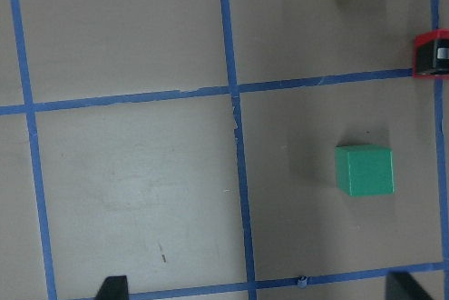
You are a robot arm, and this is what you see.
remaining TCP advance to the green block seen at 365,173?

That'd be 11.5in.

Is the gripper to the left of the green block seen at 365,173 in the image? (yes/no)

yes

